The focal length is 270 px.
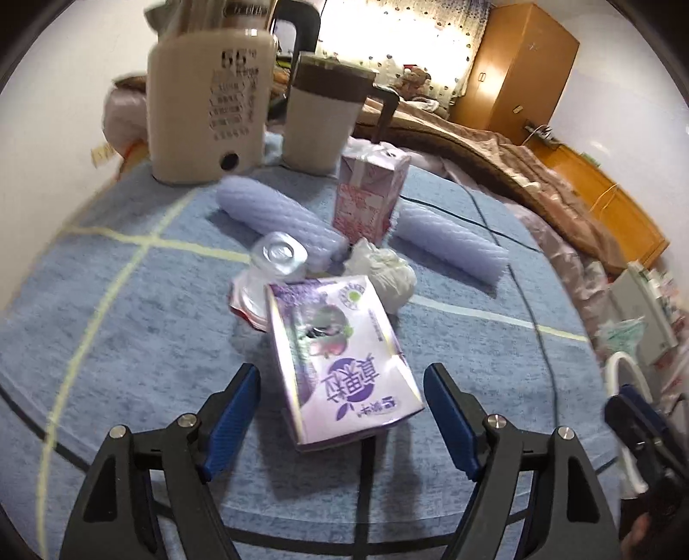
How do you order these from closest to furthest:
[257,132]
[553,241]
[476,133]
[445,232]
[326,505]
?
[326,505], [445,232], [257,132], [553,241], [476,133]

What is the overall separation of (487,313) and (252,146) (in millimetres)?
273

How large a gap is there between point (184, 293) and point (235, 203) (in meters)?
0.08

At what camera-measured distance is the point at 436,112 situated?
73.36 inches

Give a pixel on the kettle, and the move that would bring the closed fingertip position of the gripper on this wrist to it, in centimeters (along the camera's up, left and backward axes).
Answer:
(206, 94), offset (20.7, 11.4, -2.5)

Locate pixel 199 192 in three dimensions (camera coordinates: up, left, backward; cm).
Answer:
(9.4, 12.8, -20.3)

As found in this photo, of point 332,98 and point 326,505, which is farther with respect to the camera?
point 332,98

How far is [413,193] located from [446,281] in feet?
0.48

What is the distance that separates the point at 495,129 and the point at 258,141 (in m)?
2.09

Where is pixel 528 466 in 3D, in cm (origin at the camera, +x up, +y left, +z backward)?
(-5.1, -5.7, -5.2)

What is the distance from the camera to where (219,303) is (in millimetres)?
140

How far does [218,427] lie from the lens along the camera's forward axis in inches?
2.71

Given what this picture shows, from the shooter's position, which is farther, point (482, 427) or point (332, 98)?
point (332, 98)

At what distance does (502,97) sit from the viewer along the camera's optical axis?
127.7 cm

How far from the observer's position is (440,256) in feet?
0.71

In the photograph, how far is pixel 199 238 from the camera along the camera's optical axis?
0.17m

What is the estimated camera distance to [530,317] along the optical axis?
0.20 meters

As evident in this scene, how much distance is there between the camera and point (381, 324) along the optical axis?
0.375ft

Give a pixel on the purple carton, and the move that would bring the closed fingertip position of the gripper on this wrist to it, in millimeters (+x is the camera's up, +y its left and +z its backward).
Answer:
(344, 357), offset (12, -2, 30)
